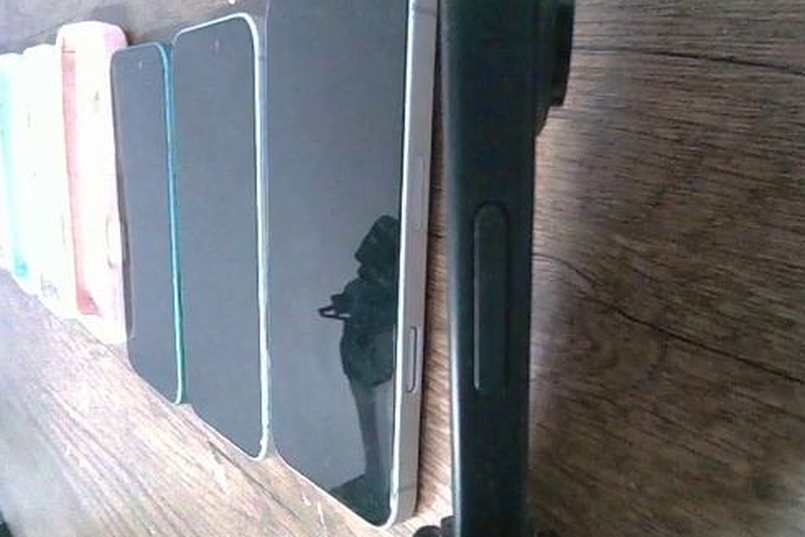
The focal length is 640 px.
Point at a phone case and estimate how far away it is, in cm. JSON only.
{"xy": [89, 45], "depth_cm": 30.7}
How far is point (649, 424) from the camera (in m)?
0.123
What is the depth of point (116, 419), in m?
0.368
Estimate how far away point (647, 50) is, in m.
0.115
